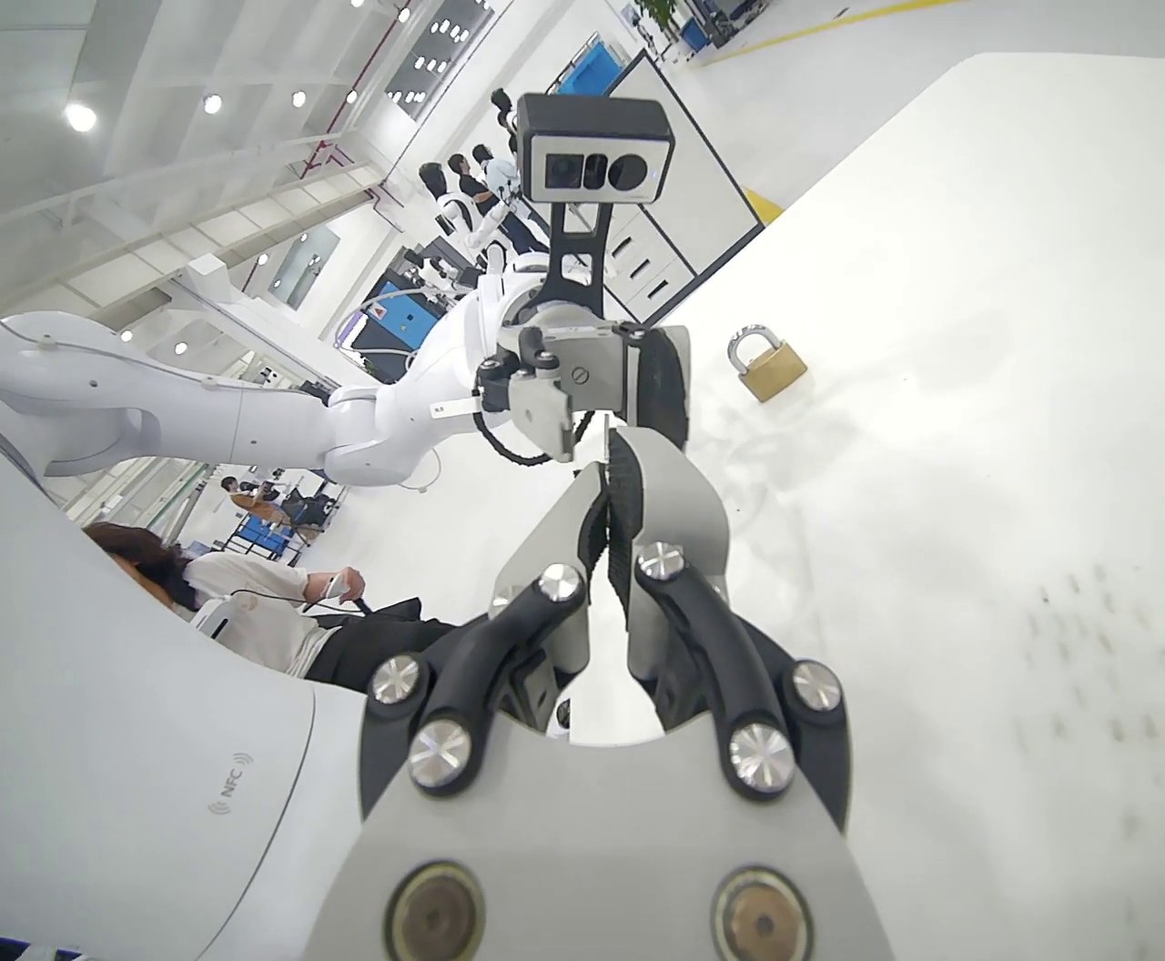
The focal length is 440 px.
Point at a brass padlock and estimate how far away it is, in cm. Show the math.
Pixel: (778, 365)
Edge pixels: (740, 379), (784, 341)
Size in the image = √((784 - 740)² + (379 - 341)²) = 58 px
Actual size ≈ 4.2 cm
Distance from the camera = focal length × actual size / size in the image = 440 × 4.2 / 58 = 31.9 cm
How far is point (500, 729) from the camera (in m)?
0.061
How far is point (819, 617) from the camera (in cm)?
22.2
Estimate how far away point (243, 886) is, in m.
0.244
